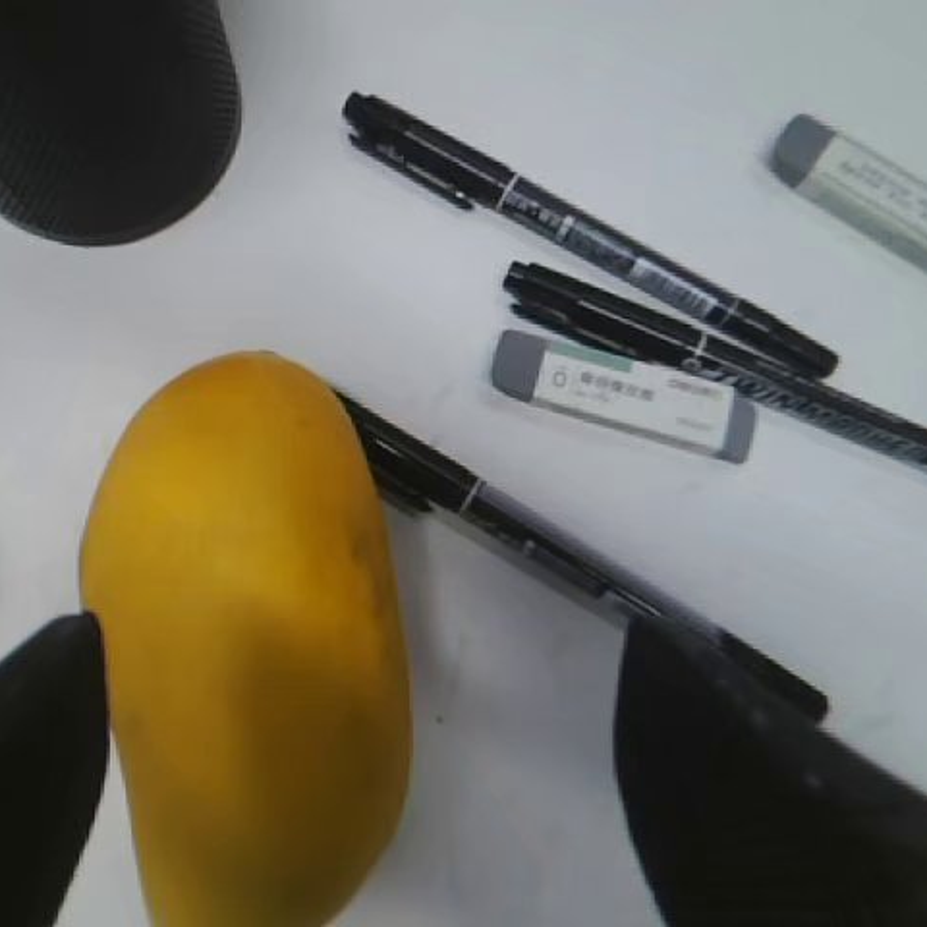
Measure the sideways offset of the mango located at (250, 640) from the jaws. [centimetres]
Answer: left by 1.7 cm
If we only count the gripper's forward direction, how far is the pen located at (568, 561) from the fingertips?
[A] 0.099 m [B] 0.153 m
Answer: [A] 0.099 m
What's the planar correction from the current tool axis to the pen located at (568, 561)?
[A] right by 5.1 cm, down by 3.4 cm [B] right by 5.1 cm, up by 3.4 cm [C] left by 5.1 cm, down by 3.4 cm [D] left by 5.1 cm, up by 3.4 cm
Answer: [A] right by 5.1 cm, down by 3.4 cm
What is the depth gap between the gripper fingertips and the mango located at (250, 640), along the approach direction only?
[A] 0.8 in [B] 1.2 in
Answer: [B] 1.2 in
